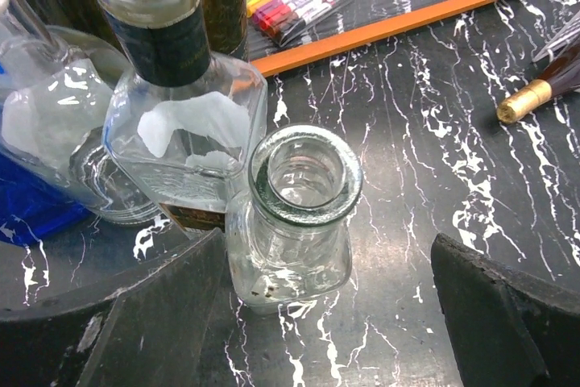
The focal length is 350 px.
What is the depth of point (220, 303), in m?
0.311
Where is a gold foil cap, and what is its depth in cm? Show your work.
Pixel: (532, 94)
Edges: (498, 118), (549, 84)
Apparent size = √((549 − 498)² + (118 − 84)²) = 61 px
Actual size ≈ 7.0 cm
Distance from the camera = focal length × actual size ÷ apparent size = 350 × 7.0 ÷ 61 = 40.2 cm
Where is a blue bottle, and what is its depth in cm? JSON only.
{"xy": [37, 211], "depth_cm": 28.8}
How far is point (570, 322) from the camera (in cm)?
6.2
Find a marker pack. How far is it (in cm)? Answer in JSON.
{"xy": [283, 18], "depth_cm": 39.4}
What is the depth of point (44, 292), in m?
0.290
